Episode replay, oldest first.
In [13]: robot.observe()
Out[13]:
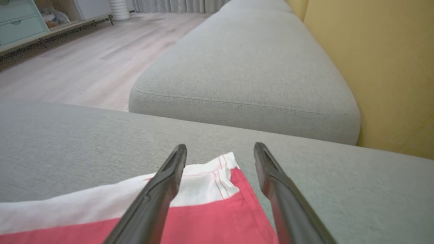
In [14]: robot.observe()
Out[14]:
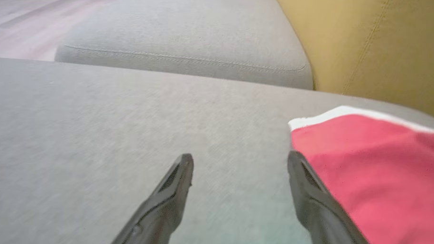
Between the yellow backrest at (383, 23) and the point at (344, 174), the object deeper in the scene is the yellow backrest at (383, 23).
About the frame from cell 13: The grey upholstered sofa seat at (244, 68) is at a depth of 0.410 metres.
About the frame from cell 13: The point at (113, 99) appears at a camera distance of 0.997 metres.
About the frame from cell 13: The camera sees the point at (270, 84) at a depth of 0.371 metres.
